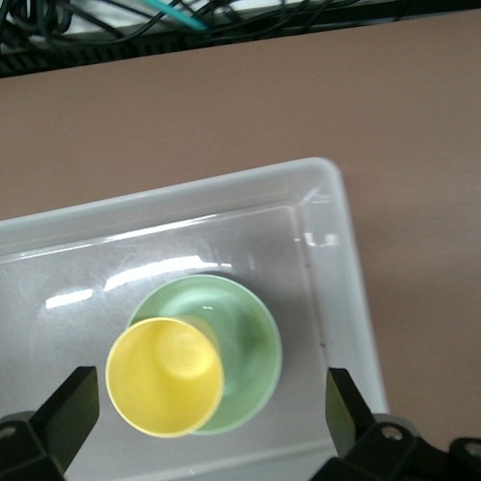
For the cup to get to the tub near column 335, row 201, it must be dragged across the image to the right.
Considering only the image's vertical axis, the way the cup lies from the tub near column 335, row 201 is down.
